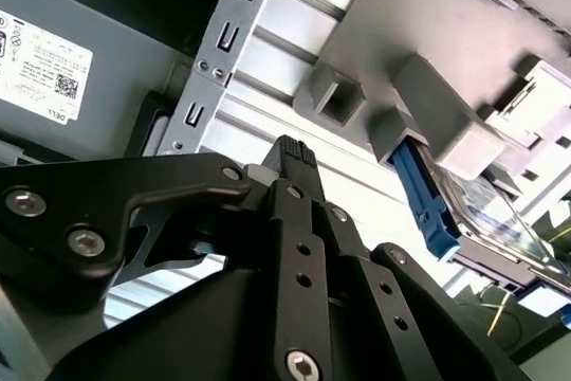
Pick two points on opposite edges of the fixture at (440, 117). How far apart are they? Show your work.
Physical size ≈ 3.0 cm
Edges: (423, 134), (461, 98)
Size in the image = √((461 − 423)² + (134 − 98)²) = 52 px
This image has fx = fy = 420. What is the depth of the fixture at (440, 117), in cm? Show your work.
Distance = focal length × physical size / size in the image = 420 × 3.0 / 52 = 24.2 cm
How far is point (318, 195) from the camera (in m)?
0.134
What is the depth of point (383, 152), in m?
0.342
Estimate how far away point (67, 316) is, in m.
0.071
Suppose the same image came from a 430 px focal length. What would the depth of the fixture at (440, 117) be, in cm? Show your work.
Distance = focal length × physical size / size in the image = 430 × 3.0 / 52 = 24.8 cm
